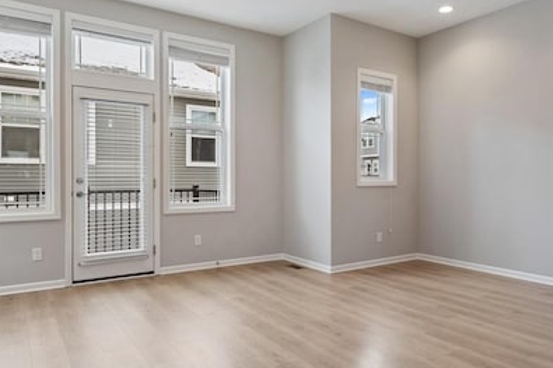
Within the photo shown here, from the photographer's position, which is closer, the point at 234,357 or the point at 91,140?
the point at 234,357

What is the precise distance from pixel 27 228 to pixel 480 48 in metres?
5.47

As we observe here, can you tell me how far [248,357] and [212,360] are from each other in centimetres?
22

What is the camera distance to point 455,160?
5.33 meters

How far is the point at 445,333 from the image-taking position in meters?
3.03

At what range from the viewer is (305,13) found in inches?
201

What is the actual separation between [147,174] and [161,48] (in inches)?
59.9

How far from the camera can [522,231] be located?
4.55 meters

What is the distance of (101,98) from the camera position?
15.9 ft

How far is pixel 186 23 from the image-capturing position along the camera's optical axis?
5.33 meters

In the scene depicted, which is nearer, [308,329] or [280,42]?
[308,329]

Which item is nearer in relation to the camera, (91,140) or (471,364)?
(471,364)

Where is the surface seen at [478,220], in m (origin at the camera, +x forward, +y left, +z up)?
(5.04, -2.51, -0.45)

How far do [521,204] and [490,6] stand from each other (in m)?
2.34

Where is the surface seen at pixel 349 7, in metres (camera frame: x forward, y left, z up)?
(4.90, -0.88, 2.09)

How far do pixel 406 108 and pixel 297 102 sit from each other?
1530 mm

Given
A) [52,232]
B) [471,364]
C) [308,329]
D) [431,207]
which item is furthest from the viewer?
[431,207]

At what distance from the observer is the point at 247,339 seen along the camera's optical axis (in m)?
3.05

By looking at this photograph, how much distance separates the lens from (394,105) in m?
5.61

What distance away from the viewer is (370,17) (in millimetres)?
5182

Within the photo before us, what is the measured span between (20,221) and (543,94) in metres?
5.61

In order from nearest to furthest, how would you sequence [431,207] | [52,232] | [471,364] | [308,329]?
[471,364], [308,329], [52,232], [431,207]

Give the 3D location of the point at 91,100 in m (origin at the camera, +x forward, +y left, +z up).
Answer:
(4.81, 2.00, 0.92)
